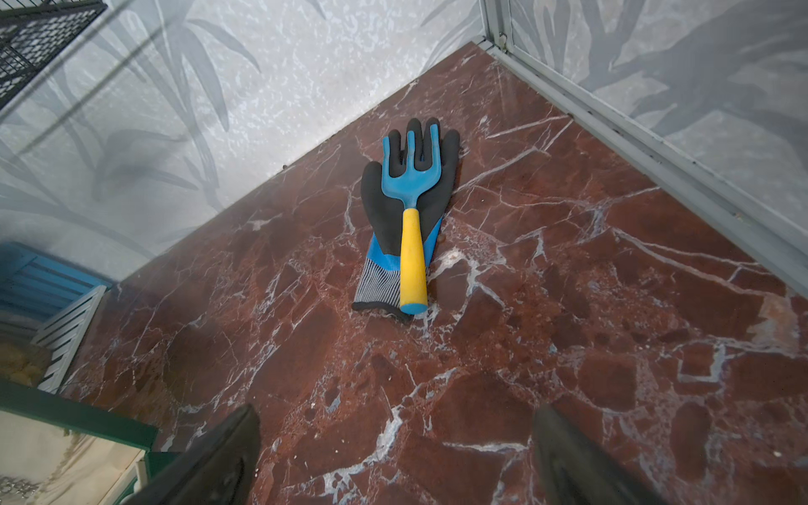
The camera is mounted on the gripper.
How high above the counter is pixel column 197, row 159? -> 7.8 cm
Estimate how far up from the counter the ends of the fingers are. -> 14.7 cm
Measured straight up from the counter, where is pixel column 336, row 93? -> 3.3 cm
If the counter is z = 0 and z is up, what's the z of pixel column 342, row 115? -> 0.0 cm
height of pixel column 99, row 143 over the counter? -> 17.5 cm
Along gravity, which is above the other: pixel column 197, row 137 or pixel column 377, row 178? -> pixel column 197, row 137
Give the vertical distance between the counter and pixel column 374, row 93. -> 0.0 cm
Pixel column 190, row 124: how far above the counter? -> 12.2 cm
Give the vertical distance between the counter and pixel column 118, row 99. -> 19.9 cm
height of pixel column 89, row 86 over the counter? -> 22.6 cm
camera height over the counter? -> 24.5 cm
